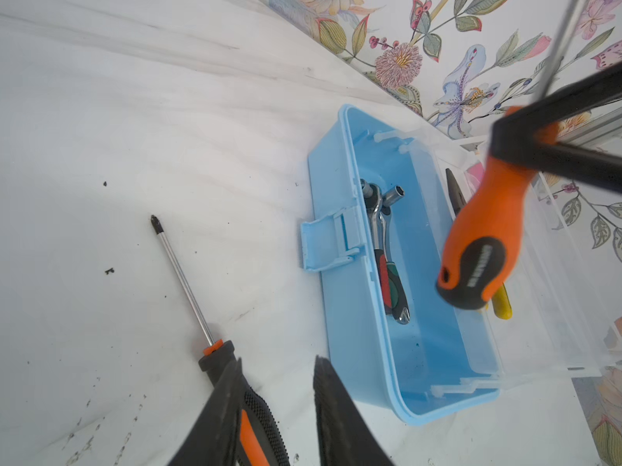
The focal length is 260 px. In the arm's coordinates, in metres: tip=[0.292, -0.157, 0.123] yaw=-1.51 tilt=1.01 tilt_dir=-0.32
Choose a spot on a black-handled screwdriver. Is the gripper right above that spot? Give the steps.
Black-handled screwdriver: at (261, 450)
Going straight down, the gripper lands at: (200, 370)
Error right in the image ≈ 0.039 m
Error up in the image ≈ -0.041 m
Image right, in the arm's axes = (cos(yaw), sin(yaw)) = (cos(-1.51), sin(-1.51)) = (0.061, -0.998)
Image up, in the arm's axes = (-sin(yaw), cos(yaw)) = (0.998, 0.061)
Move = error right × image right + error up × image up = 0.039 × (0.061, -0.998) + (-0.041) × (0.998, 0.061) = (-0.039, -0.041) m
Goal = tip + move = (0.292, -0.157) + (-0.039, -0.041) = (0.253, -0.198) m
Length of the move = √((-0.039)² + (-0.041)²) = 0.057 m
Lined up (within 0.02 m)? 0.057 ≥ 0.02, so no
